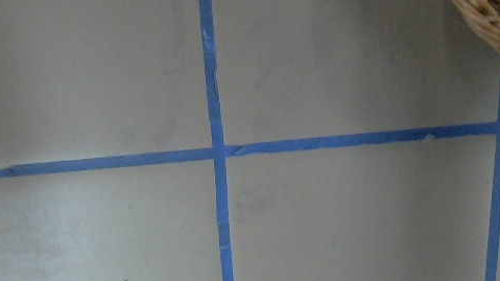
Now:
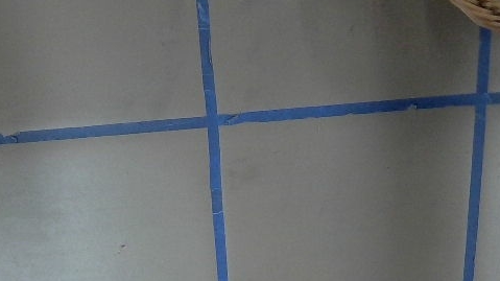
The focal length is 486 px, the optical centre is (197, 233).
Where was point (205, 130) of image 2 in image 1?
[211, 161]
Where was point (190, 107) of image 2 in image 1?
[195, 138]
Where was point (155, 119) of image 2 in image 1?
[158, 151]
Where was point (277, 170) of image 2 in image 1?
[287, 203]
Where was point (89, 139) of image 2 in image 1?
[88, 172]
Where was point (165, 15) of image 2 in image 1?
[168, 41]
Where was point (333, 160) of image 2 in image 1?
[346, 191]
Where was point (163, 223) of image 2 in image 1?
[167, 257]
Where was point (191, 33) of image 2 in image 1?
[196, 61]
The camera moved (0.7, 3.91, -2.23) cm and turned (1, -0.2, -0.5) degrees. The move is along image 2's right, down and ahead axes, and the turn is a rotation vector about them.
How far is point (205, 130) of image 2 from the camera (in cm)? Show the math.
Match in image 1: (211, 161)
Lens distortion: small
With the camera's turn undone = (211, 161) rotated by (-1, 0.2, 0.5) degrees = (213, 170)
Disparity in y = 170 - 130 = 40 px
Pixels from centre = 170 - 233 = -63 px
Depth = (focal length × move down - pixels from centre × move ahead) / disparity = (486 × 3.91 - (-63) × (-2.23)) / 40 = (1900.26 - 140.49) / 40 = 1759.77 / 40 = 44.0 cm
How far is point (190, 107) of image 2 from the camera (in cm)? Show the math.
Match in image 1: (195, 138)
Lens distortion: small
With the camera's turn undone = (195, 138) rotated by (-1, 0.2, 0.5) degrees = (197, 147)
Disparity in y = 147 - 107 = 40 px
Pixels from centre = 147 - 233 = -86 px
Depth = (focal length × move down - pixels from centre × move ahead) / disparity = (486 × 3.91 - (-86) × (-2.23)) / 40 = (1900.26 - 191.78) / 40 = 1708.48 / 40 = 42.7 cm
